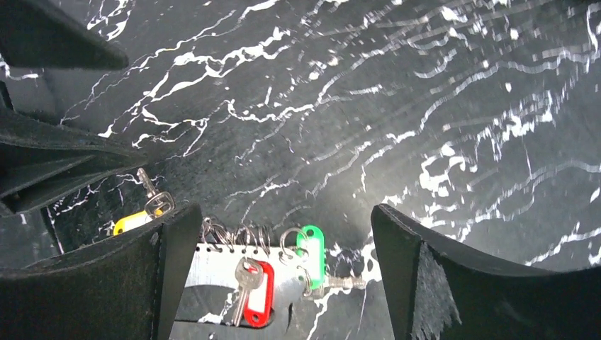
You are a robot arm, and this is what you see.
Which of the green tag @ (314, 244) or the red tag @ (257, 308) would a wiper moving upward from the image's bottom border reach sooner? the red tag
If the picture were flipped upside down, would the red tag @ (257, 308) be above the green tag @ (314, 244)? yes
